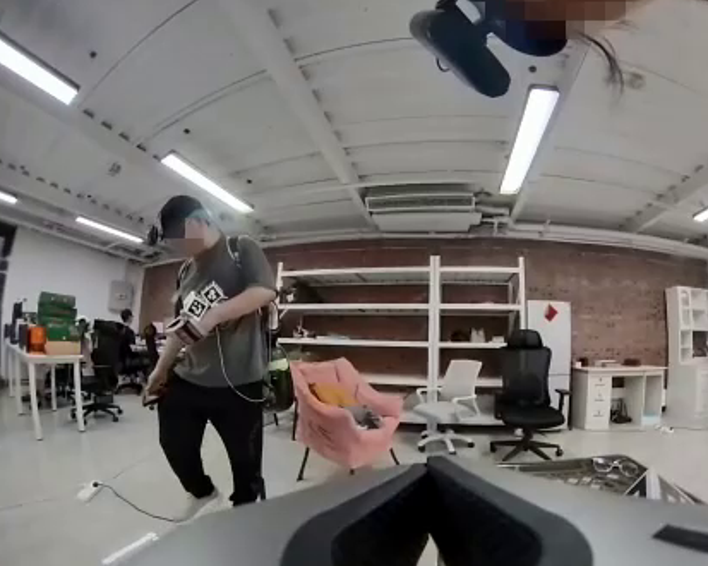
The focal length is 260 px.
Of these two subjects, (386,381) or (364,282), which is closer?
(386,381)

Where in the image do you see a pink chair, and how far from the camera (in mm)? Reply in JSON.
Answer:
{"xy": [347, 407], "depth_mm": 1471}

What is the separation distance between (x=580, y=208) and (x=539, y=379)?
235.3 cm

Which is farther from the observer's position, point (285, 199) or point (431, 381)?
point (285, 199)

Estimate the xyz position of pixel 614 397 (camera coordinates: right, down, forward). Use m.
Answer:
(2.819, 1.152, 1.731)

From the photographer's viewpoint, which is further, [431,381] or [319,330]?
[319,330]

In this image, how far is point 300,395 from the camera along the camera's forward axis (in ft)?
5.067

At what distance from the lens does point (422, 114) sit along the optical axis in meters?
1.900

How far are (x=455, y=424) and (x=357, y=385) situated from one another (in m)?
1.142

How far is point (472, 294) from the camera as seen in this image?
286.0 cm

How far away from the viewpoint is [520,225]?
272.2 cm

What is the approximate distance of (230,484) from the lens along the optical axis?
1.307m

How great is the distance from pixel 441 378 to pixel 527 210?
2.381 meters

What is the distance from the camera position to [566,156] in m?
1.864

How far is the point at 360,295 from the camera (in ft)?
10.956

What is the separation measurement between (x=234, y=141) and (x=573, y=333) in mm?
4092

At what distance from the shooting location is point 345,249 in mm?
3665

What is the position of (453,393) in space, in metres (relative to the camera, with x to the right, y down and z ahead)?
(0.867, 0.978, 2.028)

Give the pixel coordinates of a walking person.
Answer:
[215, 364]
